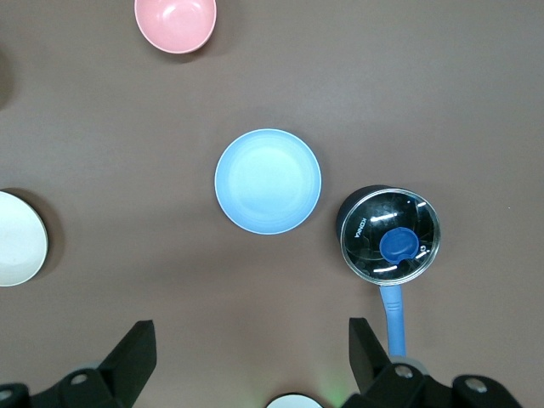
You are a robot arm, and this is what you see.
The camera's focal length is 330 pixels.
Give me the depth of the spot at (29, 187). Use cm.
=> I'd estimate 64.7 centimeters.
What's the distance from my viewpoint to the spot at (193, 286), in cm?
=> That's 67.1 centimeters.
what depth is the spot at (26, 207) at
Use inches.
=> It's 24.2 inches away.
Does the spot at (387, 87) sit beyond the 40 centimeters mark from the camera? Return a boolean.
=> True
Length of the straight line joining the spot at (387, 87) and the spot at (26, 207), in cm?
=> Roughly 71.0 centimeters.
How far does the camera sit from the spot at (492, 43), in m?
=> 0.583 meters.
